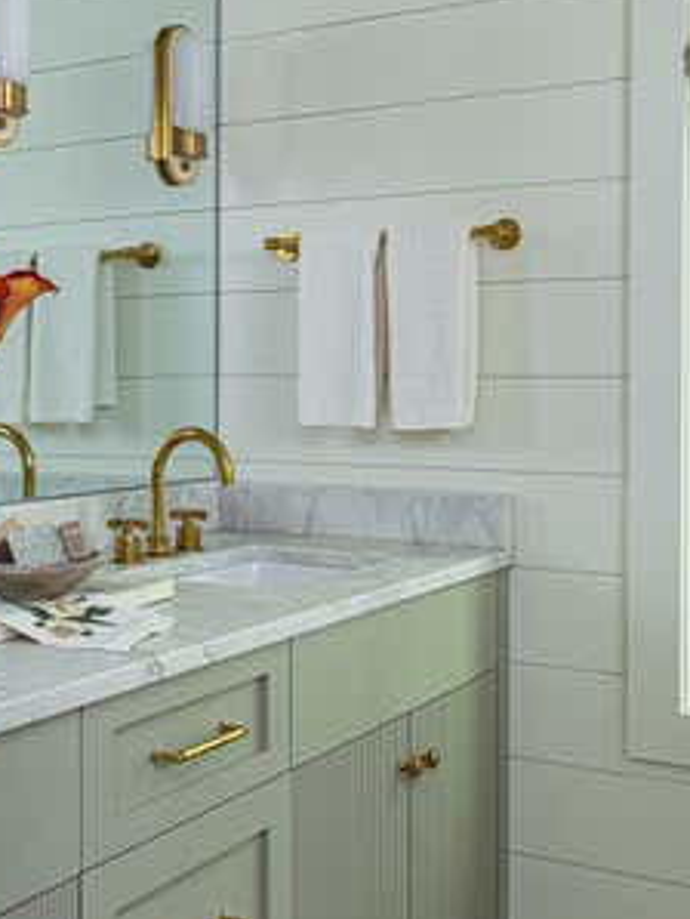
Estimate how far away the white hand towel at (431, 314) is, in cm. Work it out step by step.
Endpoints: (431, 221), (434, 433)
Real size ≈ 39.0 cm
Size in pixels = √((434 - 431)² + (433 - 221)²) = 212 px
Focal length ≈ 1380 px
Depth = focal length · real size / size in pixels = 1380 · 39.0 / 212 = 253.9 cm
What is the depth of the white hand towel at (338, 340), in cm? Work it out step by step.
Endpoints: (338, 224), (337, 430)
Real size ≈ 39.3 cm
Size in pixels = √((338 - 337)² + (430 - 224)²) = 206 px
Depth = focal length · real size / size in pixels = 1380 · 39.3 / 206 = 263.3 cm
